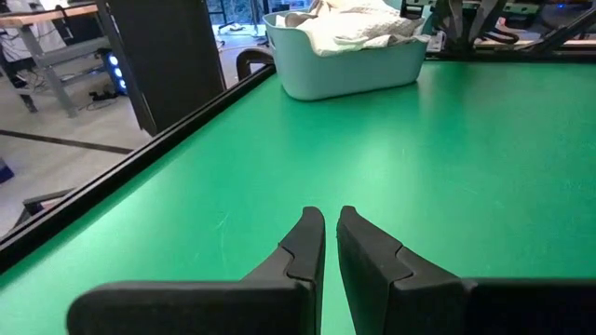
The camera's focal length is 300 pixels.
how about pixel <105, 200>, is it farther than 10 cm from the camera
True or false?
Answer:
true
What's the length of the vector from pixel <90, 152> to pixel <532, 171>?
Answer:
approx. 263.0 cm
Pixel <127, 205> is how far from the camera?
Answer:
approx. 32.6 cm
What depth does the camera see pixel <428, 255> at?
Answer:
approx. 24.0 cm
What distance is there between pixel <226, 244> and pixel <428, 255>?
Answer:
approx. 17.1 cm
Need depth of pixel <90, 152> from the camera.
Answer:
approx. 222.0 cm
